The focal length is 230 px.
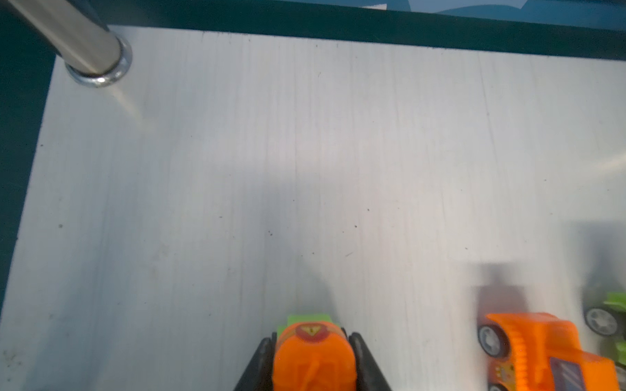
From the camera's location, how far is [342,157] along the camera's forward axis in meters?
0.124

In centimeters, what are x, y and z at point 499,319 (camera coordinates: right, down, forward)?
(8.4, 5.2, 10.2)

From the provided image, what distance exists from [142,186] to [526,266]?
0.194 metres

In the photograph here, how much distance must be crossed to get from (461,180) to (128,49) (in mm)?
186

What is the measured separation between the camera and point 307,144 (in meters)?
0.124

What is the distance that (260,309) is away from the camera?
101 millimetres

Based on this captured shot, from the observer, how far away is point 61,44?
0.100 m

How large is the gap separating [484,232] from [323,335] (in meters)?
0.102

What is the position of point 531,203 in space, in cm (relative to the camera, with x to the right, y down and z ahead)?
(11.8, 0.4, 12.8)

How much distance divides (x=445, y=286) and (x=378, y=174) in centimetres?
6.1

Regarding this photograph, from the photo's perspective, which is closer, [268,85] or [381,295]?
[381,295]

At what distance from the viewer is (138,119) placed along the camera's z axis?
117 mm

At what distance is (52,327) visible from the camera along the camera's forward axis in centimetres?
9.0

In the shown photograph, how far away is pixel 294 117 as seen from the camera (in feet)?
0.417

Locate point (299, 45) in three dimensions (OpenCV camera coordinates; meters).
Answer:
(-0.008, -0.080, 0.140)

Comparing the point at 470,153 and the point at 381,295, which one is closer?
the point at 381,295

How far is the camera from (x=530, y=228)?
0.407 ft

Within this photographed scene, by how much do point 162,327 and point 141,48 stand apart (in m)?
0.132

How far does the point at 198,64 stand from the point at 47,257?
10.9cm

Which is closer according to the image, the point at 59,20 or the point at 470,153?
the point at 59,20

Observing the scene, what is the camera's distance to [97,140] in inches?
4.40
